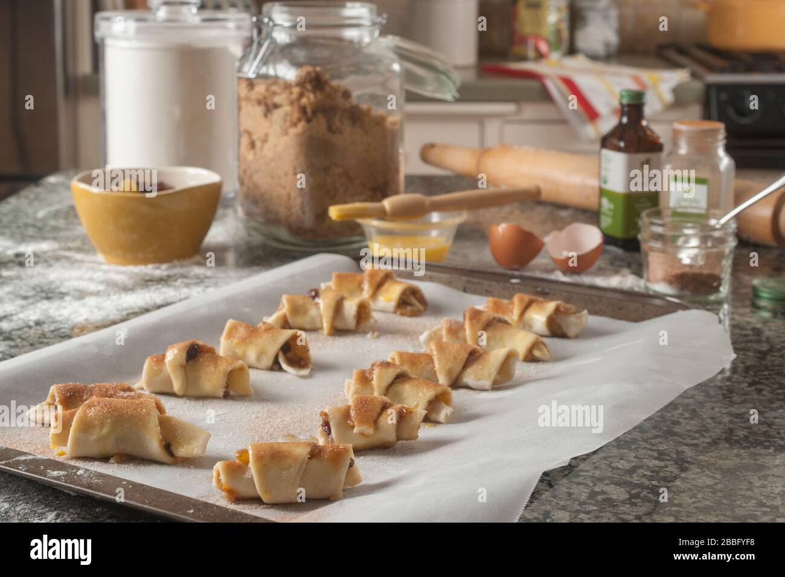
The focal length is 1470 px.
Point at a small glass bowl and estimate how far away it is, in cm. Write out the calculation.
Position in the image: (413, 235)
Endpoints: (365, 238), (454, 232)
Apparent size = √((454 − 365)² + (238 − 232)²) = 89 px
Physical size ≈ 7.6 cm
Distance from the camera = focal length × physical size ÷ apparent size = 1470 × 7.6 ÷ 89 = 125.5 cm
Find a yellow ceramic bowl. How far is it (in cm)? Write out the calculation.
Position in the image: (148, 214)
Endpoints: (80, 218), (215, 210)
Apparent size = √((215 − 80)² + (218 − 210)²) = 135 px
Physical size ≈ 11.3 cm
Distance from the camera = focal length × physical size ÷ apparent size = 1470 × 11.3 ÷ 135 = 123.0 cm
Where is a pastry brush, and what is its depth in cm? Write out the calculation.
Position in the image: (432, 203)
Endpoints: (328, 212), (538, 192)
Apparent size = √((538 − 328)² + (212 − 192)²) = 211 px
Physical size ≈ 17.8 cm
Distance from the camera = focal length × physical size ÷ apparent size = 1470 × 17.8 ÷ 211 = 124.0 cm
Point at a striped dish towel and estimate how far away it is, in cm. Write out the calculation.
Position in the image: (595, 89)
Endpoints: (483, 71), (672, 95)
Apparent size = √((672 − 483)² + (95 − 71)²) = 191 px
Physical size ≈ 26.8 cm
Distance from the camera = focal length × physical size ÷ apparent size = 1470 × 26.8 ÷ 191 = 206.3 cm
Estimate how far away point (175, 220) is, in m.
1.236
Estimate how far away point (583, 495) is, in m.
0.856
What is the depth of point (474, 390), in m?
1.010
